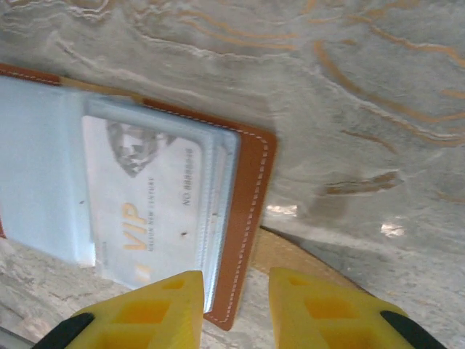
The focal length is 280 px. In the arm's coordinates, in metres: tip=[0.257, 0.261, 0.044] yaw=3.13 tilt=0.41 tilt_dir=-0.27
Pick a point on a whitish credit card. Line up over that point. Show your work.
Whitish credit card: at (145, 199)
Spot straight below the gripper: (262, 237)
Gap right in the image ≈ -0.048 m
Gap up in the image ≈ 0.014 m
Image right, in the arm's axes = (cos(yaw), sin(yaw)) = (cos(3.13), sin(3.13)) = (-1.000, 0.012)
Image up, in the arm's axes = (-sin(yaw), cos(yaw)) = (-0.012, -1.000)
Move = gap right × image right + gap up × image up = -0.048 × (-1.000, 0.012) + 0.014 × (-0.012, -1.000) = (0.048, -0.015) m
New position = tip + move = (0.257, 0.261) + (0.048, -0.015) = (0.305, 0.246) m
Length of the move = √(0.048² + (-0.015)²) = 0.050 m
Lined up before the move (within 0.02 m)? 0.050 ≥ 0.02, so no
